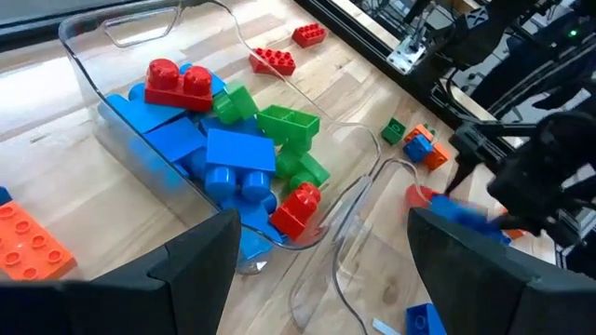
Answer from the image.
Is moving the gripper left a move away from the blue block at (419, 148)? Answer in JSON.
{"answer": true}
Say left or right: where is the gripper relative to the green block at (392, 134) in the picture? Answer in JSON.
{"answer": "left"}
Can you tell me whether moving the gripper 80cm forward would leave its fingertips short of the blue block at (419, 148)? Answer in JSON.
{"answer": false}
